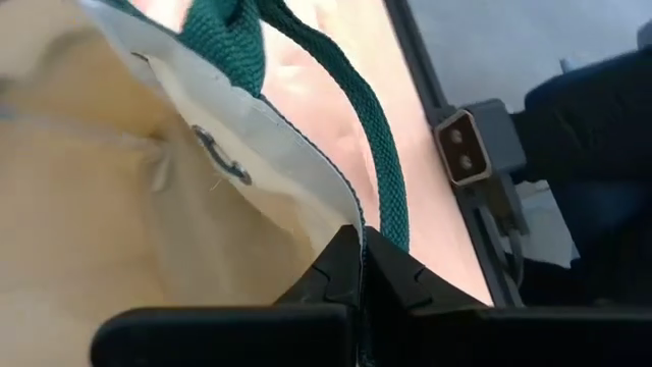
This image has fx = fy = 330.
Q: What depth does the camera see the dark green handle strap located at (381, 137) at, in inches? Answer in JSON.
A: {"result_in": 4.5}
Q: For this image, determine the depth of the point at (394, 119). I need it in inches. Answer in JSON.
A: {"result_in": 9.9}
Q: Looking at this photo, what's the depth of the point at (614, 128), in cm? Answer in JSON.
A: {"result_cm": 53.4}
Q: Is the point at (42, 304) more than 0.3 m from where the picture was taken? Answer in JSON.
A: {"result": false}
